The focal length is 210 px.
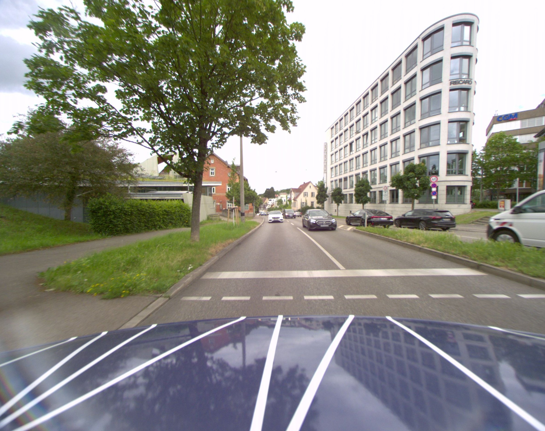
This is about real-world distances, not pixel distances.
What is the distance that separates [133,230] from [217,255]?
7383 millimetres

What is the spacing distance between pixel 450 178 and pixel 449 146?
347 cm

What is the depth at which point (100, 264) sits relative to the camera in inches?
224

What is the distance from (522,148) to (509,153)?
0.28ft

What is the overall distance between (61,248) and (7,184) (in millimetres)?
5387

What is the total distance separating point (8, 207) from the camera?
401 inches

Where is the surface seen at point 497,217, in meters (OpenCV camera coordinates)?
(1.80, 0.02, 1.60)

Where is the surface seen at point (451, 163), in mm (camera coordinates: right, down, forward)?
(23899, -6948, 26817)

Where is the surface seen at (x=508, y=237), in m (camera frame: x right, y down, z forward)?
(1.83, 0.17, 1.55)

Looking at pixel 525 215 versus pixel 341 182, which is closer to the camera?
pixel 525 215

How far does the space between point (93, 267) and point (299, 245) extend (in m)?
6.90

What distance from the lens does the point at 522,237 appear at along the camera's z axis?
142 cm

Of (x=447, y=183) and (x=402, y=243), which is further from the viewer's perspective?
(x=447, y=183)

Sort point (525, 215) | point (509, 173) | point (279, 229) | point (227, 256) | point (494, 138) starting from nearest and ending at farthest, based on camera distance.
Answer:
point (525, 215)
point (509, 173)
point (227, 256)
point (279, 229)
point (494, 138)

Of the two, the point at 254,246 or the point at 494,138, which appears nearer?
the point at 254,246

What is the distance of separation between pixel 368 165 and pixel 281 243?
31829 mm

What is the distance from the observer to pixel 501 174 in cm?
156

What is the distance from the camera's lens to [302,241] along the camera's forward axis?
10390 millimetres

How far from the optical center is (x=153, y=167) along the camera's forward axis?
3877 cm

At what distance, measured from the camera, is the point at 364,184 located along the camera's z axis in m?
32.0

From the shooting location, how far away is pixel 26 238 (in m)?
8.67

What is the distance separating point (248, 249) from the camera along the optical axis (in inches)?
345

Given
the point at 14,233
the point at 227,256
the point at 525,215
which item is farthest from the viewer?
the point at 14,233
